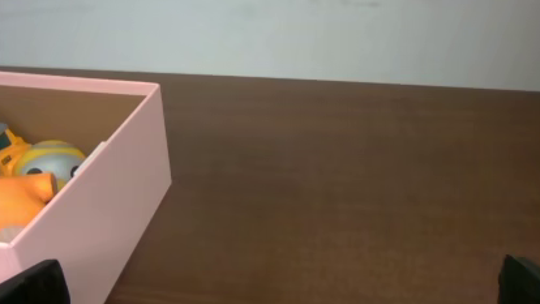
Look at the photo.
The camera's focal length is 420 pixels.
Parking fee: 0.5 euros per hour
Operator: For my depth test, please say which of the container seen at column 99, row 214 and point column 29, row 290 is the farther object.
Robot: the container seen at column 99, row 214
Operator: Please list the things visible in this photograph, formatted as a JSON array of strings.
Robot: ["pink open box", "orange object", "grey and yellow rounded object", "dark brown surface", "pale wall or background", "black gripper tips"]
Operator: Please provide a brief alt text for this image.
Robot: Wrist-camera view of a pink box on a dark tabletop
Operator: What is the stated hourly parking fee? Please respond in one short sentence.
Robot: The stated parking fee is 0.5 euros per hour.
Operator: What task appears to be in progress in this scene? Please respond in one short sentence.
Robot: The gripper appears to be open over a bare area of the surface, possibly to pick items from or place items into a box, although the exact task is unclear.
